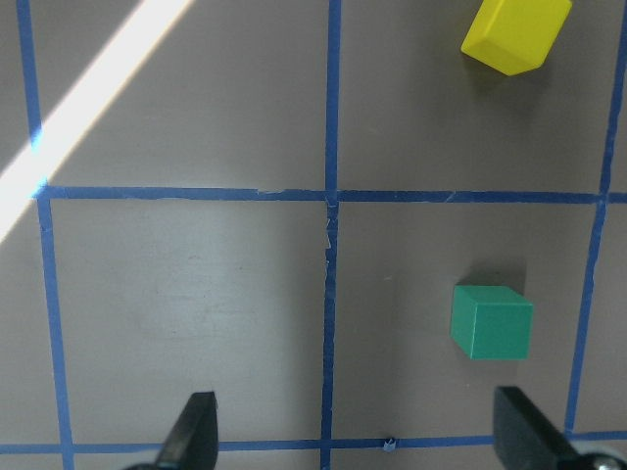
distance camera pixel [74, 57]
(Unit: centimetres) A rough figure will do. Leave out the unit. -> 36
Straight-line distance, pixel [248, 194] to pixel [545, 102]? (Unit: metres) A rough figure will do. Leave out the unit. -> 0.26
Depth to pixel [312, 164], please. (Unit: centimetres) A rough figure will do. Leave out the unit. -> 38
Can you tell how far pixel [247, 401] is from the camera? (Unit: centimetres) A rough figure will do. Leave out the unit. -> 43
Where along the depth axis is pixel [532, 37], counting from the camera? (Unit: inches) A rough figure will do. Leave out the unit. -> 13
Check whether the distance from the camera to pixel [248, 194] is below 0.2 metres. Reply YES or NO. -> NO
